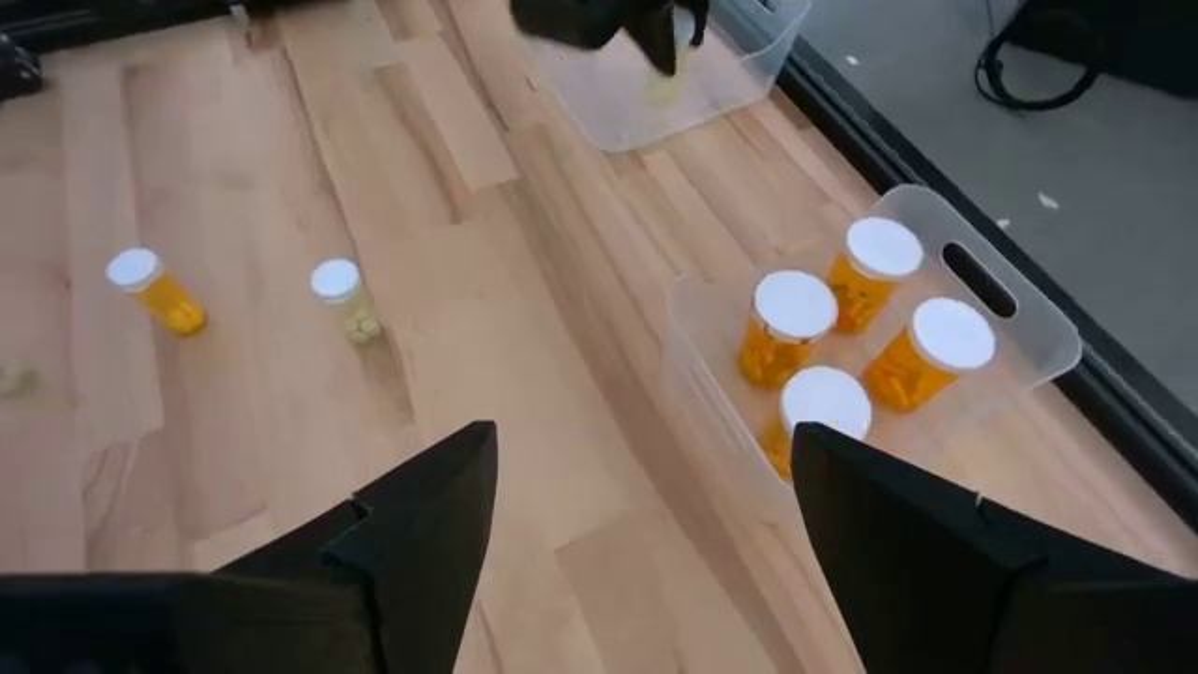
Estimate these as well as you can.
need width of the white cap at [949, 328] 1.8 in
